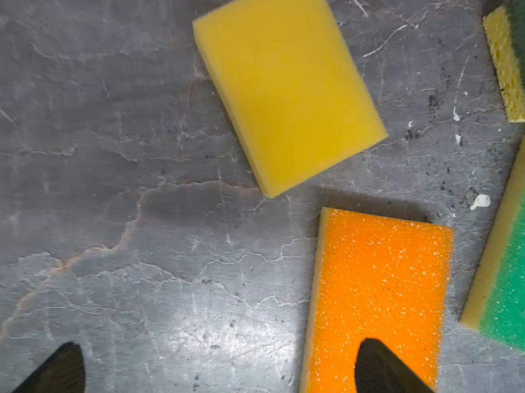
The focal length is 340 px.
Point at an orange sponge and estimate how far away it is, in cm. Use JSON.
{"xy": [376, 304], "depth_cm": 18.5}
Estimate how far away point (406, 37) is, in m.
0.210
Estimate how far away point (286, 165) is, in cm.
17.8
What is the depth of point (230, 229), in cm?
20.7
